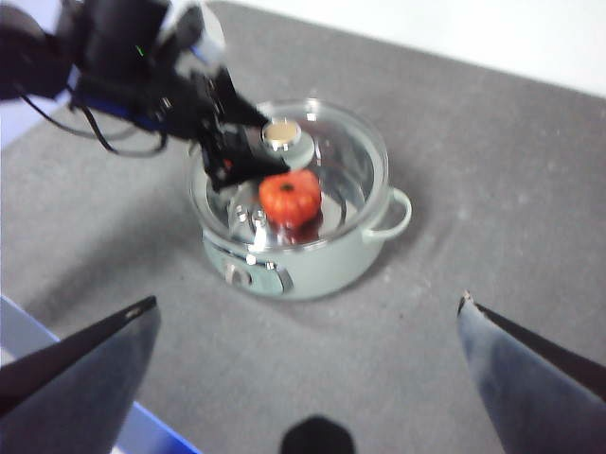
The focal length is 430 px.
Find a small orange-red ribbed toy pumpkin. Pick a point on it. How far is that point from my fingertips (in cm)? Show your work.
Where the fingertips would meet: pixel (310, 307), depth ≈ 13.4 cm
Small orange-red ribbed toy pumpkin: pixel (290, 197), depth ≈ 52.3 cm
Ahead = object depth - fingertip depth = 52.3 - 13.4 = 38.9 cm
Right of the fingertips ≈ -2.5 cm
Down from the fingertips ≈ -6.1 cm
Total distance = √(ahead² + right² + down²) = √(38.9² + (-2.5)² + (-6.1)²) = 39.5 cm
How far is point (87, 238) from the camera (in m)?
0.643
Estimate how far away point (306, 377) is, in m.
0.502
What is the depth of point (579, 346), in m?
0.495
